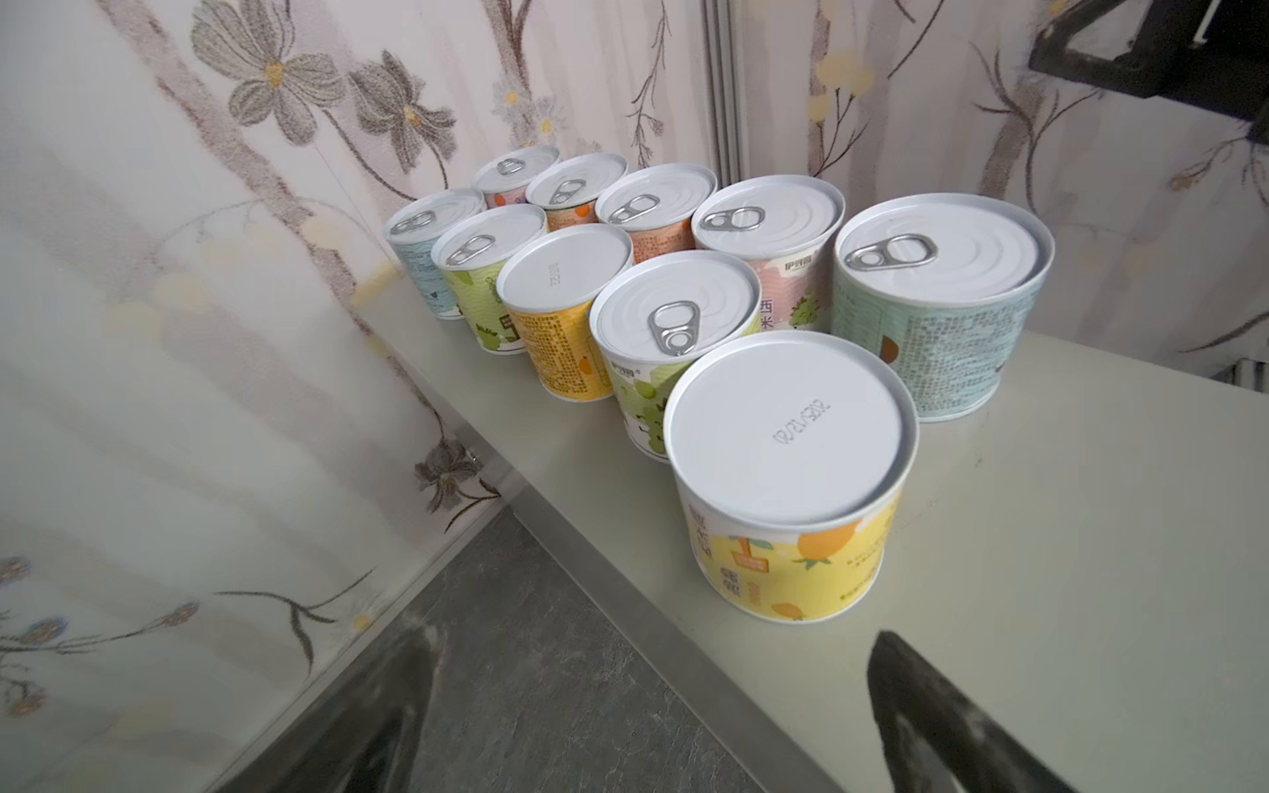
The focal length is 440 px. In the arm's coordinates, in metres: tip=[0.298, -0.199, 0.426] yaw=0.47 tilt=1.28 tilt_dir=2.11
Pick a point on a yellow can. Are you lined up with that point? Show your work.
Yellow can: at (790, 414)
Where the gripper would land if it went straight down: (692, 724)
Gap right in the picture ~ 0.045 m
Gap up in the picture ~ 0.062 m
Picture right, in the arm's axes = (cos(yaw), sin(yaw)) = (cos(0.47), sin(0.47)) = (0.892, 0.453)
Picture up, in the arm's axes = (-sin(yaw), cos(yaw)) = (-0.453, 0.892)
Move = gap right * picture right + gap up * picture up = 0.045 * (0.892, 0.453) + 0.062 * (-0.453, 0.892) = (0.012, 0.076) m
New position = tip + move = (0.298, -0.199) + (0.012, 0.076) = (0.310, -0.123) m
Length of the move = sqrt(0.012**2 + 0.076**2) = 0.077 m
Lined up (within 0.02 m)? 0.077 >= 0.02, so no
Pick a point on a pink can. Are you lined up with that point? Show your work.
Pink can: at (773, 221)
Where the gripper would land if it went straight down: (692, 724)
Gap right in the picture ~ 0.065 m
Gap up in the picture ~ 0.180 m
Picture right, in the arm's axes = (cos(yaw), sin(yaw)) = (cos(0.47), sin(0.47)) = (0.892, 0.453)
Picture up, in the arm's axes = (-sin(yaw), cos(yaw)) = (-0.453, 0.892)
Move = gap right * picture right + gap up * picture up = 0.065 * (0.892, 0.453) + 0.180 * (-0.453, 0.892) = (-0.024, 0.190) m
New position = tip + move = (0.298, -0.199) + (-0.024, 0.190) = (0.274, -0.009) m
Length of the move = sqrt((-0.024)**2 + 0.190**2) = 0.192 m
Lined up (within 0.02 m)? 0.192 >= 0.02, so no
